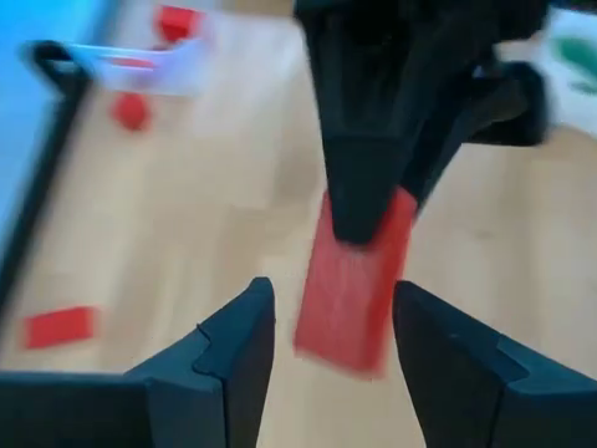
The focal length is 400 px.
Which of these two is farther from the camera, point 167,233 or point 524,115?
point 167,233

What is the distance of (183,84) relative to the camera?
18.86 inches

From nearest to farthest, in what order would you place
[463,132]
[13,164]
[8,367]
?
[463,132] → [8,367] → [13,164]

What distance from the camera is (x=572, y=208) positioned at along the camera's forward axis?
43.3 cm

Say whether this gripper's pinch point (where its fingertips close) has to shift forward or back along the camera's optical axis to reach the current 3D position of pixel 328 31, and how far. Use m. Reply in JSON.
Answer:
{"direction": "forward", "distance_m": 0.025}

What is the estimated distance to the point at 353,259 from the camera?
0.13 meters

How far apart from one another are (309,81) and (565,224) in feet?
1.08

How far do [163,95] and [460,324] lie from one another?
0.49 metres

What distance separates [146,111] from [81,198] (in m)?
0.12

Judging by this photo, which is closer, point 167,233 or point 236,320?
point 236,320

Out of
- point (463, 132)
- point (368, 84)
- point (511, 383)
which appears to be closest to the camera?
point (511, 383)

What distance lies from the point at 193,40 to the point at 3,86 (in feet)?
0.89

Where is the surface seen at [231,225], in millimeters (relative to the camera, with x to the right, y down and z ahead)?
(-71, 2, 430)

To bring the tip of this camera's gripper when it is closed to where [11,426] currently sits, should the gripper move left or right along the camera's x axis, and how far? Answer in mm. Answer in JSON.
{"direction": "left", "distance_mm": 35}

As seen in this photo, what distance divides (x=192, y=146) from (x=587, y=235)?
0.44 metres

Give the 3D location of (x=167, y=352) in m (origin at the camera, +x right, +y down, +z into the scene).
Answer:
(-0.021, 0.021, 0.065)

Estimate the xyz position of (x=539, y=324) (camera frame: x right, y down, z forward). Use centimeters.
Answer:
(23.5, 9.8, 39.1)

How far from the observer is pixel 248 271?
413 millimetres

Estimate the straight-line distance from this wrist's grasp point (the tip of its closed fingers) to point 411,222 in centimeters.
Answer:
4.7

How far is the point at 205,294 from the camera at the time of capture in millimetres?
404

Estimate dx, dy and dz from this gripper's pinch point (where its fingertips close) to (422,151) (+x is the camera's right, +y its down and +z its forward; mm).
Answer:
(36, -47, 38)

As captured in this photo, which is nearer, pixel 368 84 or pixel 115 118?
pixel 368 84

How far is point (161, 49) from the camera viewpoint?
1.676 feet

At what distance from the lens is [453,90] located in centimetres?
14.9

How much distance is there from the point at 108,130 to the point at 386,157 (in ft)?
1.44

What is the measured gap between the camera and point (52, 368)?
0.38m

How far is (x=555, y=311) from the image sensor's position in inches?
15.54
